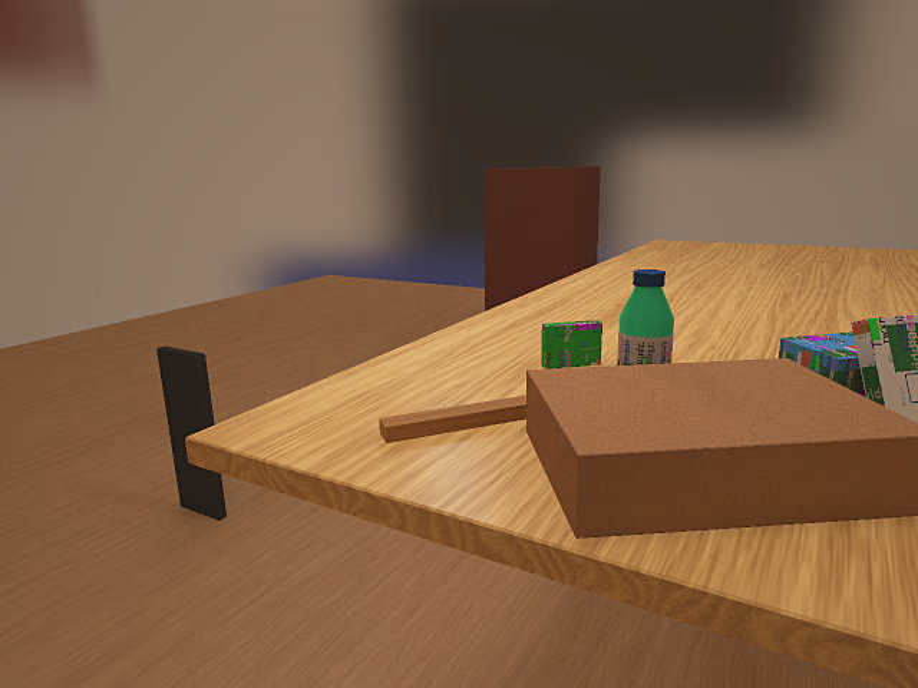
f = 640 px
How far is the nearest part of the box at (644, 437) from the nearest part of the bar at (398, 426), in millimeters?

Roughly 30 mm

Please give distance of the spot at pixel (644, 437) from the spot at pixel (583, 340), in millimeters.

Roughly 370 mm

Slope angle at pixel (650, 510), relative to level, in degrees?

Roughly 90°

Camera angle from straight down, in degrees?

Roughly 74°

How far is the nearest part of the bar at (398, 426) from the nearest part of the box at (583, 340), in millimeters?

Roughly 129 mm

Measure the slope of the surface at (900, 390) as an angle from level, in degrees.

Roughly 65°

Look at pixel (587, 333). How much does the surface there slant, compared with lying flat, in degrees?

Roughly 90°

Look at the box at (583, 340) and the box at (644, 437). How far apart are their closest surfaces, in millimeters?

Roughly 193 mm

